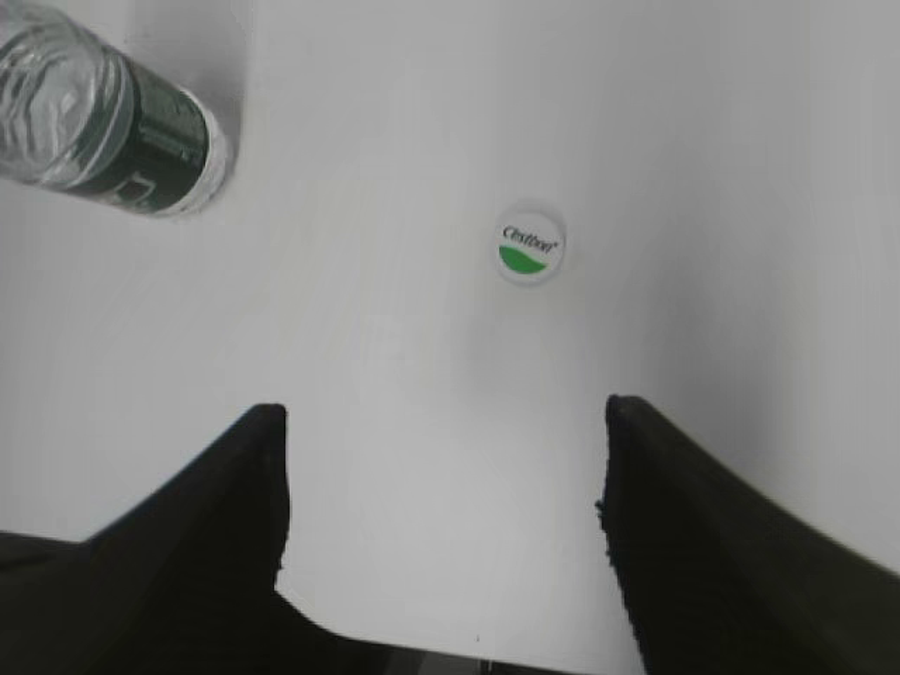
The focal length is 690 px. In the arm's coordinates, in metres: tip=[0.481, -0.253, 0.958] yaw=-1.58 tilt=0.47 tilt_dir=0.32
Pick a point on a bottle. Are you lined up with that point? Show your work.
Bottle: pixel (99, 130)
Where the gripper would land: (505, 375)
Error right in the picture ≈ -0.123 m
Error up in the picture ≈ 0.085 m
Picture right, in the arm's axes = (cos(yaw), sin(yaw)) = (cos(-1.58), sin(-1.58)) = (-0.009, -1.000)
Picture up, in the arm's axes = (-sin(yaw), cos(yaw)) = (1.000, -0.009)
Move = error right × picture right + error up × picture up = -0.123 × (-0.009, -1.000) + 0.085 × (1.000, -0.009) = (0.086, 0.122) m
New position = tip + move = (0.481, -0.253) + (0.086, 0.122) = (0.567, -0.131) m
Length of the move = √(0.086² + 0.122²) = 0.149 m
Lined up (within 0.02 m)? 0.149 ≥ 0.02, so no
